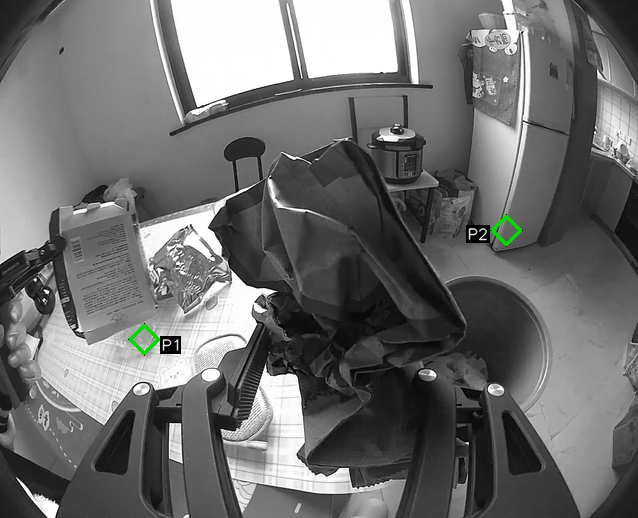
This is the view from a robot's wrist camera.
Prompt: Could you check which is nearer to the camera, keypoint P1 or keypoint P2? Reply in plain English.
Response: Keypoint P1 is nearer the lens.

